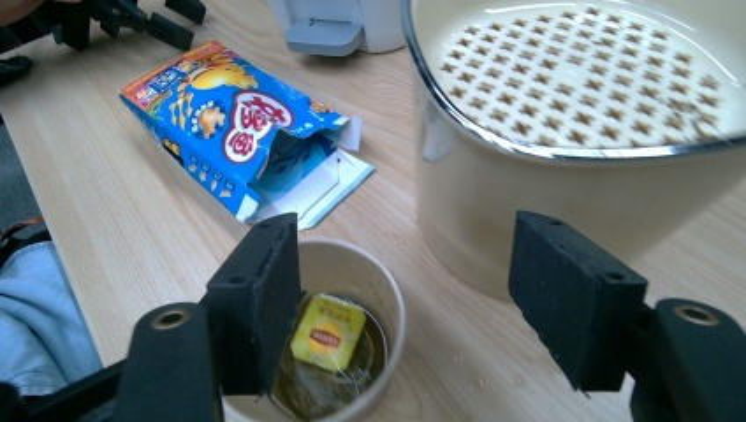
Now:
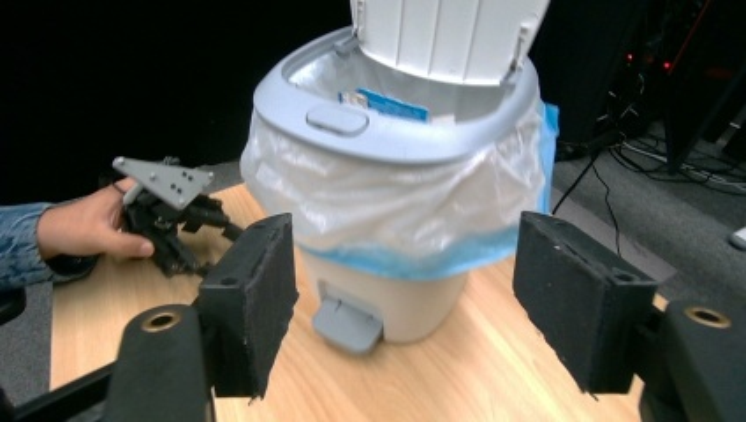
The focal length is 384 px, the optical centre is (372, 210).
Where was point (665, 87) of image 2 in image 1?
out of view
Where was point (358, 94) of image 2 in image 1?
out of view
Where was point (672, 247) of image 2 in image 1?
hidden
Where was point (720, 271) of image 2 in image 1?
hidden
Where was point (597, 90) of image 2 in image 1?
out of view
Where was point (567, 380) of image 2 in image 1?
[562, 45]
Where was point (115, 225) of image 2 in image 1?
out of view
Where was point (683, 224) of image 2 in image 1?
hidden
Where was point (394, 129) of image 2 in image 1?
out of view
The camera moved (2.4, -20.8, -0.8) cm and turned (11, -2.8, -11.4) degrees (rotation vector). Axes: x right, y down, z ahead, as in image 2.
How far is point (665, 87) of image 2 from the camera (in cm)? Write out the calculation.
In image 1: out of view, so can't triangulate
Depth ≈ 176.7 cm
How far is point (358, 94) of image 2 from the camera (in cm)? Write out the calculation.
In image 1: out of view, so can't triangulate
Depth ≈ 36.0 cm
